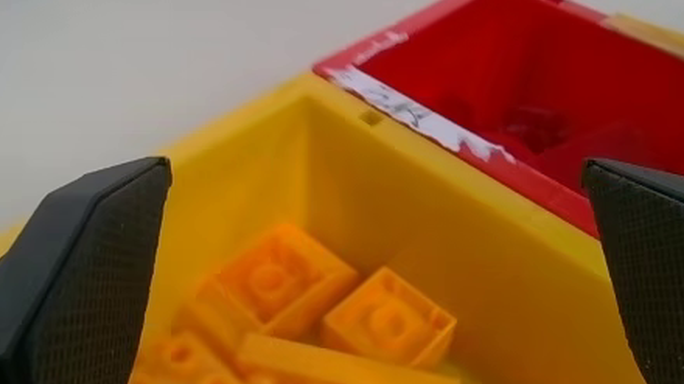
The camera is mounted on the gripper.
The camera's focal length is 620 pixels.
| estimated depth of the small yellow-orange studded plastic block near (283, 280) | 21.4cm |
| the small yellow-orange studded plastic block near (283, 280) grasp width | 3.6cm |
